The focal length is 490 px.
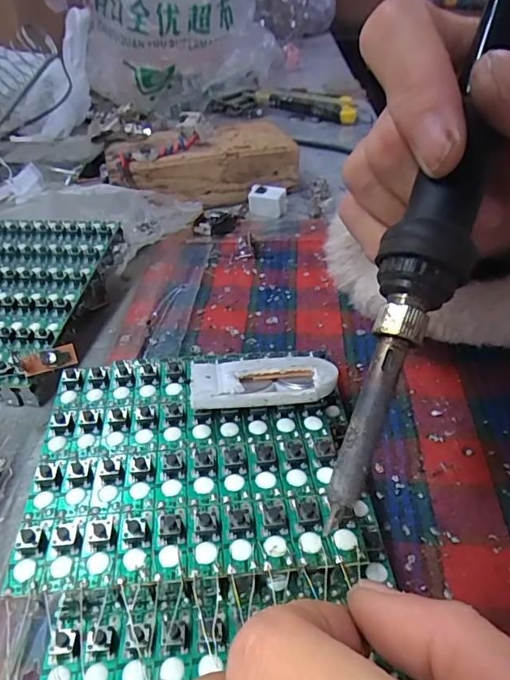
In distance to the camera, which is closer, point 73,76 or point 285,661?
point 285,661

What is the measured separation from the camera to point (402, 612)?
0.10 m

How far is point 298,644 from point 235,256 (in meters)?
0.27

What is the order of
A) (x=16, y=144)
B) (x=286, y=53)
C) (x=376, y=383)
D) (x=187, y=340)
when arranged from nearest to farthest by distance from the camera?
(x=376, y=383)
(x=187, y=340)
(x=16, y=144)
(x=286, y=53)

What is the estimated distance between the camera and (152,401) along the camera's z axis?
17.4cm

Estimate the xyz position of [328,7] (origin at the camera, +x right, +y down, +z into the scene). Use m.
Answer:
(0.181, -0.817, 1.293)

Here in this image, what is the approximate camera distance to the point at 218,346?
0.811 feet

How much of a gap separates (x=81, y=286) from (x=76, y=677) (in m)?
0.19

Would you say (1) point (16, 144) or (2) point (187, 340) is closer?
(2) point (187, 340)

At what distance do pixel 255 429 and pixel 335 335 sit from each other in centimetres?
10.4

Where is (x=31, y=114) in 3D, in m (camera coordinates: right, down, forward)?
(-0.233, -0.233, 0.529)

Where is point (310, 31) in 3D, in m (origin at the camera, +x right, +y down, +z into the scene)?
(0.127, -0.714, 1.210)

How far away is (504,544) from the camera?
159mm

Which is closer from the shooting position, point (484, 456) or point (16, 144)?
point (484, 456)

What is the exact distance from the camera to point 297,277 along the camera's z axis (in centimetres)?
30.4

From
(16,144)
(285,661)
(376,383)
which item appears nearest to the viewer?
(285,661)

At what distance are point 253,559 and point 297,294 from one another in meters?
0.18

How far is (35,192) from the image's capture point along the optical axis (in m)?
0.40

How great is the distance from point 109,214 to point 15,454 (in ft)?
0.54

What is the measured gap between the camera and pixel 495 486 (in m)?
0.18

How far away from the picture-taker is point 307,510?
13.3cm

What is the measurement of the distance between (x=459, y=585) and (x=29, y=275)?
24.2 cm

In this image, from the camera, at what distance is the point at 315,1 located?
123.8 centimetres
